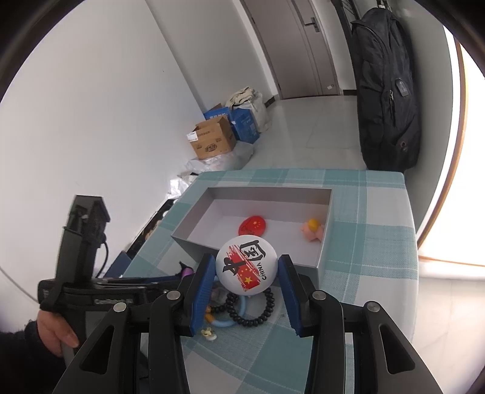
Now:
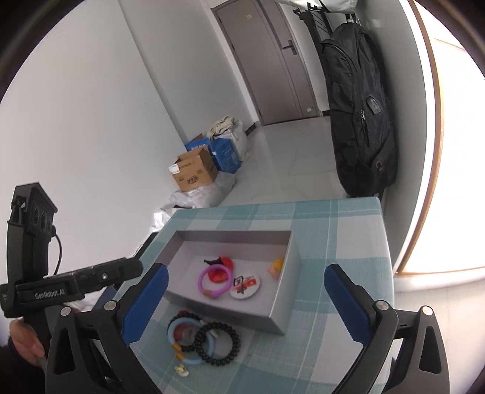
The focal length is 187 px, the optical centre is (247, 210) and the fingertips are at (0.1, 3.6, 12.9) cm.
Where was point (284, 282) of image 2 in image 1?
[326, 238]
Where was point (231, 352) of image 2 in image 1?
[265, 311]
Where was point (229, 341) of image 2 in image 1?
[263, 300]
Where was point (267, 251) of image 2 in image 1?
[301, 210]
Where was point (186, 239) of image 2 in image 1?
[216, 197]
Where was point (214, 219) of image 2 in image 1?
[242, 181]
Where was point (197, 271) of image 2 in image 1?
[227, 229]
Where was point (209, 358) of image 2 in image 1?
[241, 319]
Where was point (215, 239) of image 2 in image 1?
[247, 197]
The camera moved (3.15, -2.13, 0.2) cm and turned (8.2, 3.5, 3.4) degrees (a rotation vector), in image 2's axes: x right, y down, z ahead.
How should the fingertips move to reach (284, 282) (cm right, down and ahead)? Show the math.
In image 1: (326, 238)
Lens distortion: too large to triangulate
Depth by eye ≈ 15.4 cm
Right of the camera ≈ 3.2 cm
Down from the camera ≈ 6.4 cm
Offset = (right, down, depth) - fingertips = (3.2, 6.4, 15.4) - (0.1, 3.6, 12.9) = (3.1, 2.8, 2.5) cm
Would the fingertips close on that exact spot? no
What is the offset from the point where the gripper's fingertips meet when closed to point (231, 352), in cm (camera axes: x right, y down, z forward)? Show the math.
In image 1: (265, 311)
Lens distortion: too large to triangulate
Depth by eye ≈ 15.3 cm
Right of the camera ≈ -1.6 cm
Down from the camera ≈ 14.7 cm
Offset = (right, down, depth) - fingertips = (-1.6, 14.7, 15.3) - (0.1, 3.6, 12.9) = (-1.7, 11.1, 2.4) cm
Would the fingertips close on that exact spot? no
